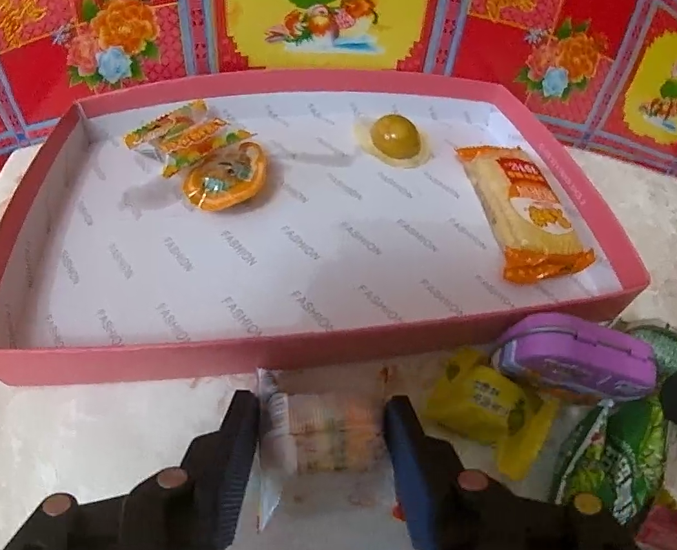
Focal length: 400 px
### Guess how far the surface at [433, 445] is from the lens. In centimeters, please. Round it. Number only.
9

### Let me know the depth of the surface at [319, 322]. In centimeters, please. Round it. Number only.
15

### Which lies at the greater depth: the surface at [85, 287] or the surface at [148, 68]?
surface at [148, 68]

